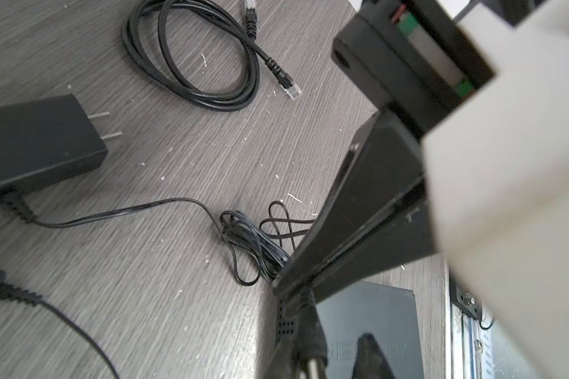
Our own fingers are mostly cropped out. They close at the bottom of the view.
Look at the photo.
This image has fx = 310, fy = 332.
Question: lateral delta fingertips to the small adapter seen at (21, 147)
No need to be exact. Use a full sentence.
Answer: The lateral shift required before the jaws line up with the small adapter seen at (21, 147) is 6 in left.

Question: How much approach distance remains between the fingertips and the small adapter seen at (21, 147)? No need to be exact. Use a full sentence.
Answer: Projected onto the approach axis, the distance from the fingertips to the small adapter seen at (21, 147) comes to 3 in.

